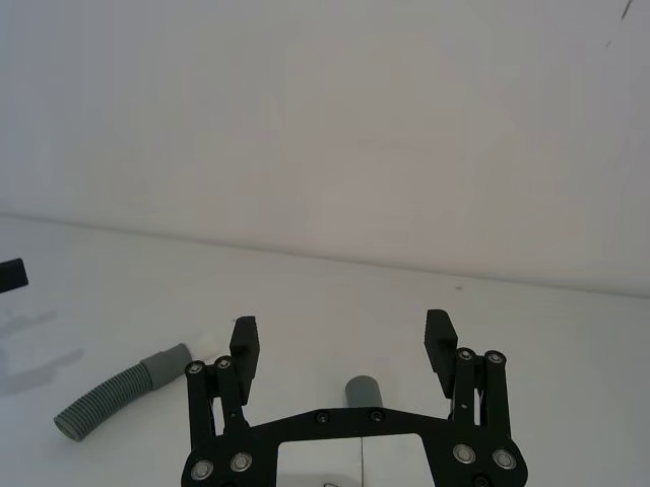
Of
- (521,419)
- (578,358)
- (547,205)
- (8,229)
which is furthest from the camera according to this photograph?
(8,229)

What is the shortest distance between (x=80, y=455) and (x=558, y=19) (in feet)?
1.754

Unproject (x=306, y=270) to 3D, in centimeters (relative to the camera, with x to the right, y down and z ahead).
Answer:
(-2.6, 3.4, 50.7)

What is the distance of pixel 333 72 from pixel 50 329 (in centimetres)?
40.0

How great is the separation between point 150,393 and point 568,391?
0.348 metres

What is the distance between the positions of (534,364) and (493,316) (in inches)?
2.96

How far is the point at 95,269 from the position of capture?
19.99 inches

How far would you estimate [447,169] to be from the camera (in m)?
0.465

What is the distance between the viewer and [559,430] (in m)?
0.300

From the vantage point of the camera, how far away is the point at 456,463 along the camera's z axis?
0.103 m

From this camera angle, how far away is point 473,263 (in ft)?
1.705

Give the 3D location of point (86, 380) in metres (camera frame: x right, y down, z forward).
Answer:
(-0.203, 0.116, 0.334)

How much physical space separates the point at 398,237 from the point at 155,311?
0.306 meters

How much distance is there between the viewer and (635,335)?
1.348ft

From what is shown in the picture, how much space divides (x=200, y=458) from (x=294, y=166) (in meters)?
0.429

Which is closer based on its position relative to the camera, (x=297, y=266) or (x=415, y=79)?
(x=415, y=79)

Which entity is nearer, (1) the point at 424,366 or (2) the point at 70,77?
(1) the point at 424,366

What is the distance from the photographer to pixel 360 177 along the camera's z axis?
0.494m

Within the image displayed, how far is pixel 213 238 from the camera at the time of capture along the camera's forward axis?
594mm

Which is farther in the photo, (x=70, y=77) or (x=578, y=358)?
(x=70, y=77)

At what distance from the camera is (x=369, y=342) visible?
14.98 inches

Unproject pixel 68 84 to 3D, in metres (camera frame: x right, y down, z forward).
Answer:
(-0.336, -0.207, 0.514)

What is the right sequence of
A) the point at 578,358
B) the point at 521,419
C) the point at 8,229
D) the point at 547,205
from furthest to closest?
1. the point at 8,229
2. the point at 547,205
3. the point at 578,358
4. the point at 521,419
